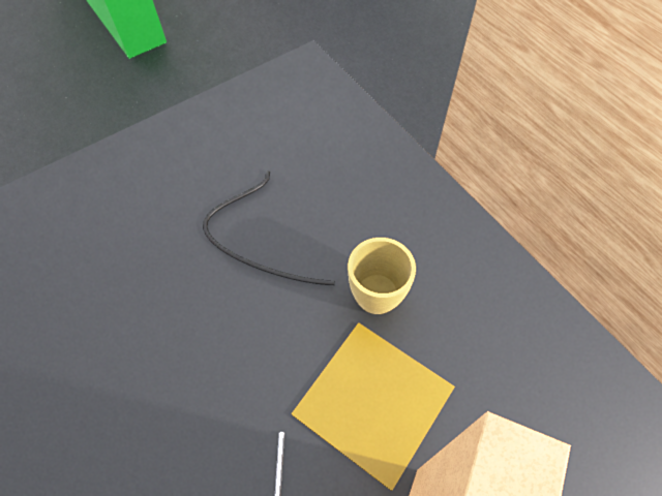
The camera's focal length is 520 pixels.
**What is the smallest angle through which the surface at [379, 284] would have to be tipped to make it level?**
Approx. 0 deg.

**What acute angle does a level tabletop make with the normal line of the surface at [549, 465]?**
Approx. 90 deg.

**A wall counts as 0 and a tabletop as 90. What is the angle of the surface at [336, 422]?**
Approx. 90 deg.

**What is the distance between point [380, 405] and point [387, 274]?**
Approx. 5 inches.

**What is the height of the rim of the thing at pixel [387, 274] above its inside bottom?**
Approx. 2 inches.

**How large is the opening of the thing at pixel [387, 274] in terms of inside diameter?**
Approx. 2 inches.

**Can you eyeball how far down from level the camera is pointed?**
Approx. 61 deg.

